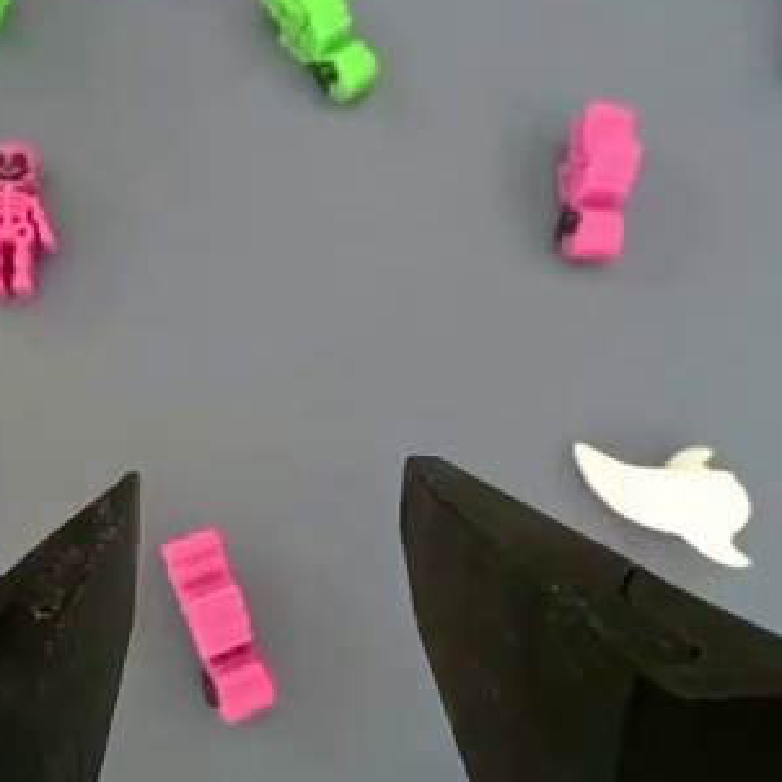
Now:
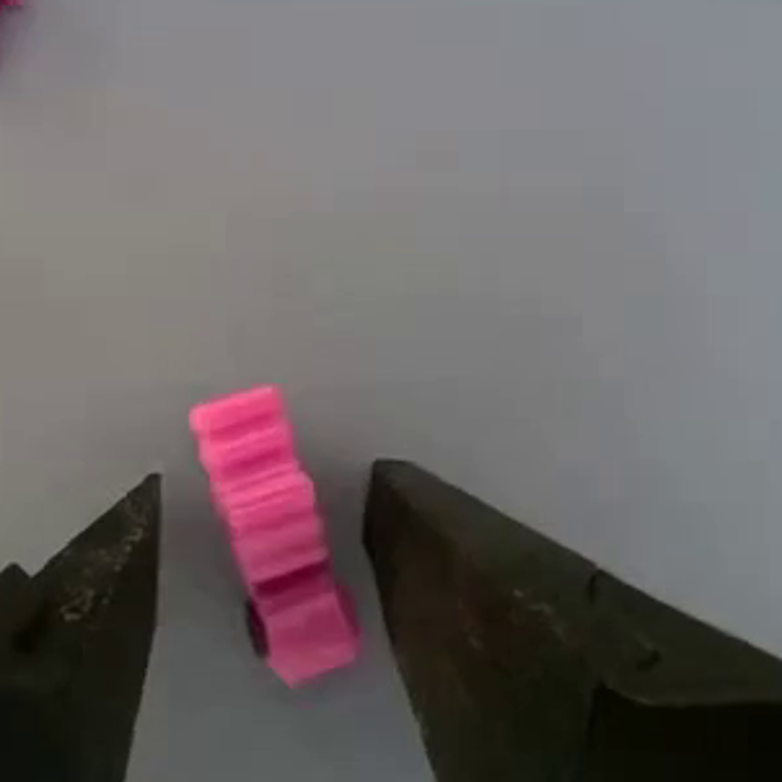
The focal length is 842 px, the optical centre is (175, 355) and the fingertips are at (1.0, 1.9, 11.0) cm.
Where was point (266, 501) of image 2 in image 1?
[213, 604]
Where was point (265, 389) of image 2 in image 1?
[209, 532]
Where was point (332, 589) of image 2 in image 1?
[258, 660]
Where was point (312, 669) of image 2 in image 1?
[247, 711]
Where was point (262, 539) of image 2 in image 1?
[211, 629]
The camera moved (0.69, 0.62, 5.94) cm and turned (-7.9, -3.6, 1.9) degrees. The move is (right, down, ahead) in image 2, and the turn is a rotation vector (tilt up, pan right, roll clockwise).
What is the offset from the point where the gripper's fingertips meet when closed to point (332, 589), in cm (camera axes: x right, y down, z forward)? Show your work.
Same point in image 1: (258, 660)
Lens distortion: small
With the camera's turn undone = (258, 660) rotated by (7.9, 3.6, -1.9) degrees = (316, 532)
Shift in y = 532 - 589 = -57 px
Pixels from centre = 532 - 355 = 177 px
Depth = (focal length * move down - pixels from centre * move ahead) / shift = (842 * 0.62 - 177 * 5.94) / (-57) = (522.04 - 1051.38) / (-57) = -529.34 / (-57) = 9.3 cm
Right of the camera = (x - centre x) * depth / focal length = (332 - 175) * 9.3 / 842 = 1.7 cm
Down from the camera = (y - centre y) * depth / focal length = (589 - 355) * 9.3 / 842 = 2.6 cm
Offset = (right, down, depth) - fingertips = (1.7, 2.6, 9.3) - (1.0, 1.9, 11.0) = (0.7, 0.7, -1.7) cm
Would closing now pinch that exact spot? yes
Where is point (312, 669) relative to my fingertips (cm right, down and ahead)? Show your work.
Same point in image 1: (247, 711)
Lens distortion: small
With the camera's turn undone = (247, 711) rotated by (7.9, 3.6, -1.9) degrees = (306, 580)
Shift in y = 580 - 669 = -89 px
Pixels from centre = 580 - 355 = 225 px
Depth = (focal length * move down - pixels from centre * move ahead) / shift = (842 * 0.62 - 225 * 5.94) / (-89) = (522.04 - 1336.5) / (-89) = -814.46 / (-89) = 9.2 cm
Right of the camera = (x - centre x) * depth / focal length = (312 - 175) * 9.2 / 842 = 1.5 cm
Down from the camera = (y - centre y) * depth / focal length = (669 - 355) * 9.2 / 842 = 3.4 cm
Offset = (right, down, depth) - fingertips = (1.5, 3.4, 9.2) - (1.0, 1.9, 11.0) = (0.5, 1.5, -1.8) cm
Would closing now pinch that exact spot? yes
